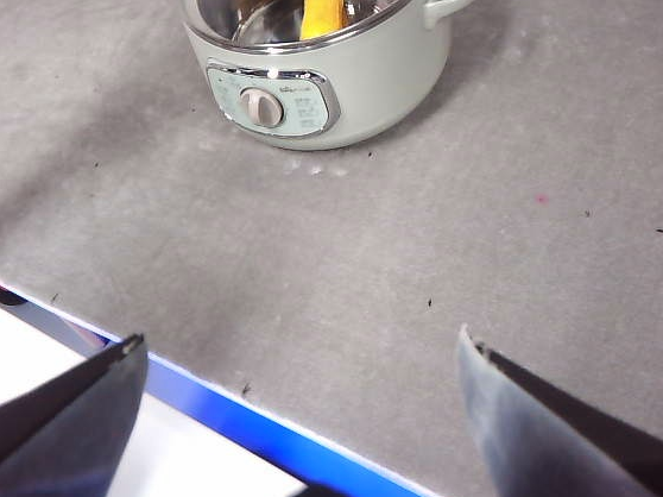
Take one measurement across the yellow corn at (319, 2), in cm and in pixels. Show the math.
True size: about 3.9 cm
Endpoints: (304, 2), (343, 2)
Size in the image = 343 - 304 = 39 px
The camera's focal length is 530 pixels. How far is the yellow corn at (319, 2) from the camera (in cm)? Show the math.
Distance = focal length * true size / size in the image = 530 * 3.9 / 39 = 53.0 cm
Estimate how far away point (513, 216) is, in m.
0.449
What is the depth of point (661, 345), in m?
0.375
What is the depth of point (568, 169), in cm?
46.0
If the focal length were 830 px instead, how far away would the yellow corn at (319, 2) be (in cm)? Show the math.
Distance = focal length * true size / size in the image = 830 * 3.9 / 39 = 83.0 cm
